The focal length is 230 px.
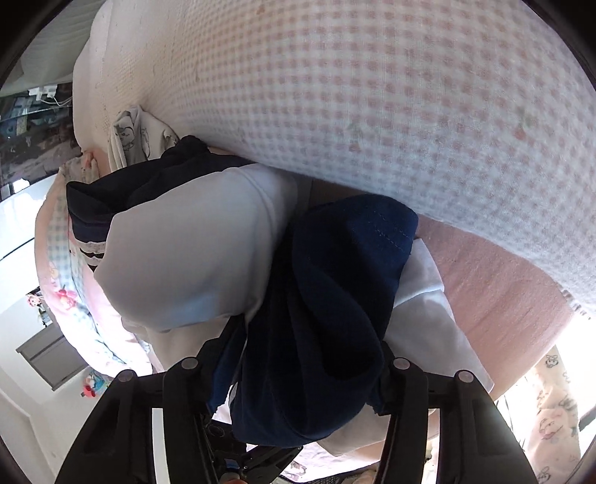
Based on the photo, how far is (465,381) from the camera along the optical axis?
5.5cm

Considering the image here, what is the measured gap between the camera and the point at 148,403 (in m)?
0.055

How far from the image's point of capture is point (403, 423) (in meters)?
0.044

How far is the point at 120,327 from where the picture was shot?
573 mm

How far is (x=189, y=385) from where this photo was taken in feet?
0.198

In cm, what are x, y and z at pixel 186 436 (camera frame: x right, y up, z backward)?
(-2.7, -4.3, -3.9)

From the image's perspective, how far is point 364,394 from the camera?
0.215 feet

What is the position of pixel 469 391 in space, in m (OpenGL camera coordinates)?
(0.055, -0.043, -0.050)

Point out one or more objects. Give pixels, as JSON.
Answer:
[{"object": "sheet", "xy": [495, 298]}, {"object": "pink-checked blanket", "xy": [410, 112]}, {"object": "white panel", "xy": [186, 253]}]

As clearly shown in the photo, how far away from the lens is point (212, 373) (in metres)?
0.070

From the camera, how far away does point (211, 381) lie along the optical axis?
0.217 feet
